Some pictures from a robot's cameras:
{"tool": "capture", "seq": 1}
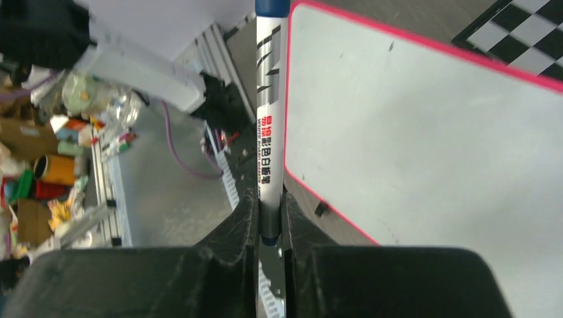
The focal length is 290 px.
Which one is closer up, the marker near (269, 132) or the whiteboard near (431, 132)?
the marker
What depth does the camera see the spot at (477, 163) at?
~26.2 cm
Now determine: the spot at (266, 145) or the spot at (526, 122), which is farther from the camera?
the spot at (526, 122)
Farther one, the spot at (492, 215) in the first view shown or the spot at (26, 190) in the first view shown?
the spot at (26, 190) in the first view shown
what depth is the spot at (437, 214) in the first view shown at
~32.5 cm
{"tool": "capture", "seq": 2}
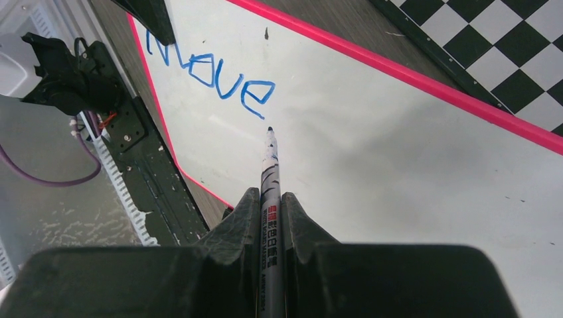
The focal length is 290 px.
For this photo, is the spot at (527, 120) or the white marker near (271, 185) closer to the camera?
the white marker near (271, 185)
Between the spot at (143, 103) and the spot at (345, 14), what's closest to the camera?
the spot at (345, 14)
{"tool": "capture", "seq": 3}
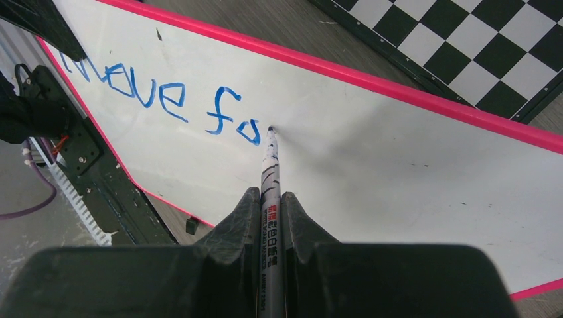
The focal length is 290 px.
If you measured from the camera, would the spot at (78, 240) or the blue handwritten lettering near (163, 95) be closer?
the blue handwritten lettering near (163, 95)
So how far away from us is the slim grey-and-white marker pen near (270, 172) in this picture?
~14.3 cm
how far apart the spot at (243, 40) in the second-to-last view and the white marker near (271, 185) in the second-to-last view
~10.8 cm
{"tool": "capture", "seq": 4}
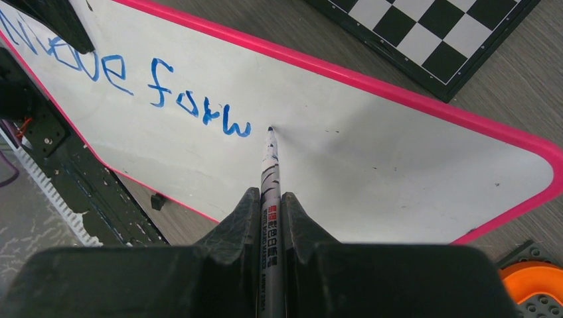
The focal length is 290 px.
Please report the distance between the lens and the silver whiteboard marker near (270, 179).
~14.5 cm
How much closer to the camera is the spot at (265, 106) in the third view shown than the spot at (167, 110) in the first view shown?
62.4 cm
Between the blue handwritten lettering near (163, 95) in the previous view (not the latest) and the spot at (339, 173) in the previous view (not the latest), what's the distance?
~14.3 cm
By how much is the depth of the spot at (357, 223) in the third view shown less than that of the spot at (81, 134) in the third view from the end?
31.1 cm
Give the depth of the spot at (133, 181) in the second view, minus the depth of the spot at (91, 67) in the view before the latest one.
25.8 cm
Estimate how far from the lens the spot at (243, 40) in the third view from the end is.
~18.4 cm
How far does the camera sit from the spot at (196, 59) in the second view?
~22.9 cm
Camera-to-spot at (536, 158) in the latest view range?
~13.2 cm
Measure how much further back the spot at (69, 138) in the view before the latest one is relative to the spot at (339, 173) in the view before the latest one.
~29.5 cm
